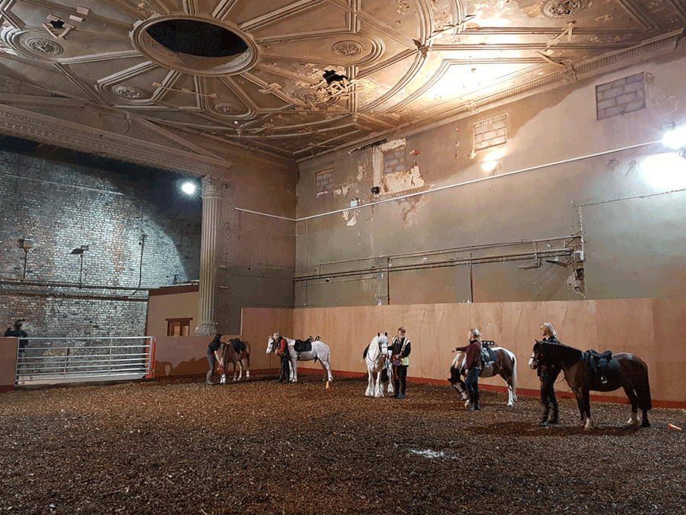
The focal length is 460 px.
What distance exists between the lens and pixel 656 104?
1067cm

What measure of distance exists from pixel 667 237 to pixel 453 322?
17.2ft

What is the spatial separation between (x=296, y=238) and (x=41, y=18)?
35.5 ft

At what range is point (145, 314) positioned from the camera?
742 inches

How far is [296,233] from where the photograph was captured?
1876cm

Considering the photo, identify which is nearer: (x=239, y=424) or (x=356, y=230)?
(x=239, y=424)

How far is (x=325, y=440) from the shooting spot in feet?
19.8

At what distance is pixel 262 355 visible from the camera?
16.1 metres

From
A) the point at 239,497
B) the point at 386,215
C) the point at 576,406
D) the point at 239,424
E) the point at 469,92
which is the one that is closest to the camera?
the point at 239,497

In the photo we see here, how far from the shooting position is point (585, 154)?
1165cm

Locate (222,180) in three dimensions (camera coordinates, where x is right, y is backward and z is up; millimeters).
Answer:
(-4319, -16741, 2782)

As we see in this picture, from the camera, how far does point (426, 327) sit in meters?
13.0

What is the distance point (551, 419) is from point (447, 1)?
26.8ft

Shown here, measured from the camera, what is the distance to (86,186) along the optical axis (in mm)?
17972

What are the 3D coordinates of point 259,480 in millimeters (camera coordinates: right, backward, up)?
(-795, -4410, -2113)

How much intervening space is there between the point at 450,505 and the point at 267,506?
1.50 m

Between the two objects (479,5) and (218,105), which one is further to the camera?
(218,105)

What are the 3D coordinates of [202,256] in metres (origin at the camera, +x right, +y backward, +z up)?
(-4.87, -16.09, 0.04)

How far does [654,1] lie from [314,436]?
35.1ft

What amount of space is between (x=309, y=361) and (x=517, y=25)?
12.6 meters

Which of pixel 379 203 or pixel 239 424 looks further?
pixel 379 203

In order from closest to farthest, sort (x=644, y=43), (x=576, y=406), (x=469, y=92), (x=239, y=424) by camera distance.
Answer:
(x=239, y=424) < (x=576, y=406) < (x=644, y=43) < (x=469, y=92)

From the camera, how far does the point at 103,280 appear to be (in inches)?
706
